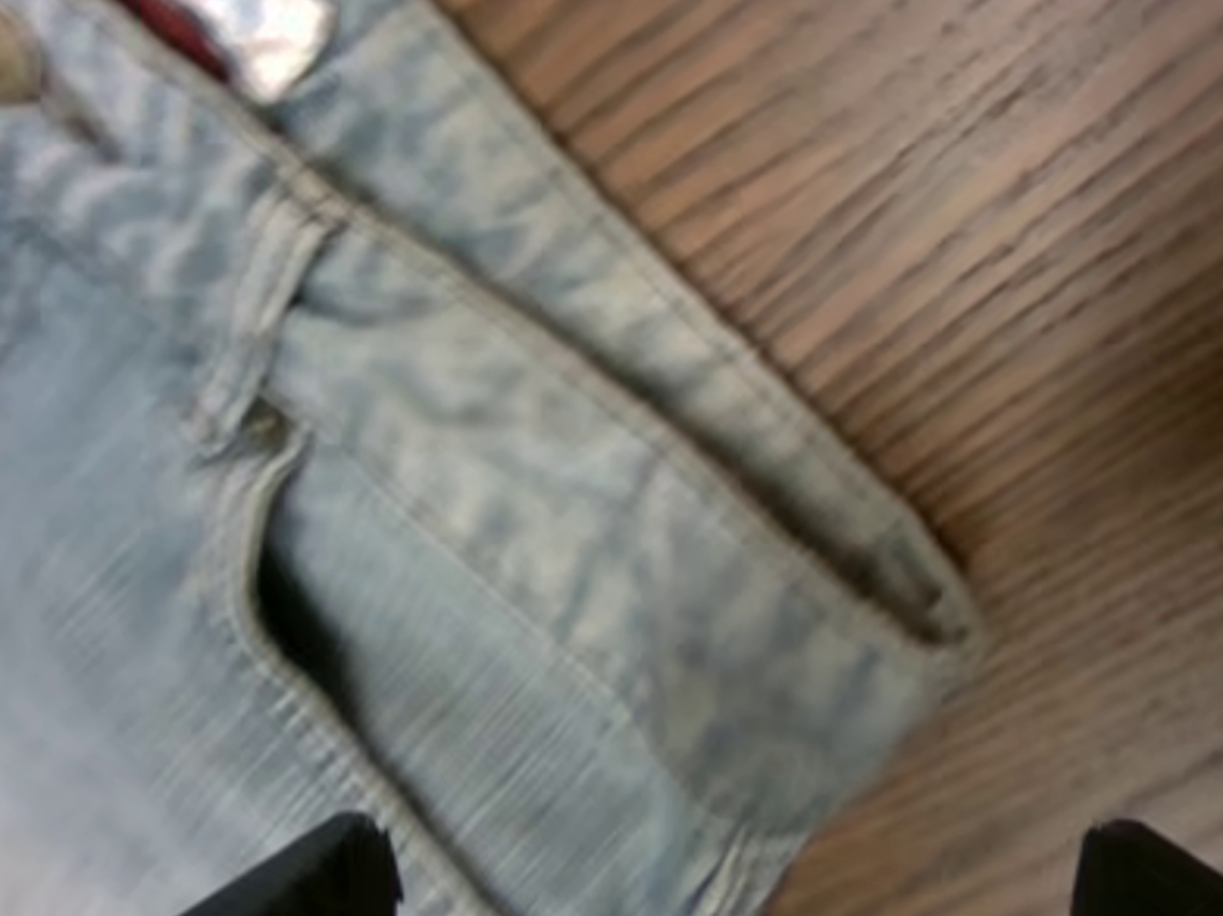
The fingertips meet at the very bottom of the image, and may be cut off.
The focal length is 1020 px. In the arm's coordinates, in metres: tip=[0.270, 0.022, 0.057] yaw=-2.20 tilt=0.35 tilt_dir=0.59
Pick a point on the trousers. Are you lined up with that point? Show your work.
Trousers: pixel (298, 504)
Spot straight below the gripper: (828, 691)
Offset right in the picture ≈ -0.099 m
Offset up in the picture ≈ 0.008 m
Picture right, in the arm's axes = (cos(yaw), sin(yaw)) = (cos(-2.20), sin(-2.20)) = (-0.589, -0.808)
Picture up, in the arm's axes = (-sin(yaw), cos(yaw)) = (0.808, -0.589)
Move = offset right * picture right + offset up * picture up = -0.099 * (-0.589, -0.808) + 0.008 * (0.808, -0.589) = (0.065, 0.075) m
New position = tip + move = (0.270, 0.022) + (0.065, 0.075) = (0.335, 0.097) m
Length of the move = sqrt(0.065^2 + 0.075^2) = 0.099 m
Lined up (within 0.02 m)? 0.099 >= 0.02, so no
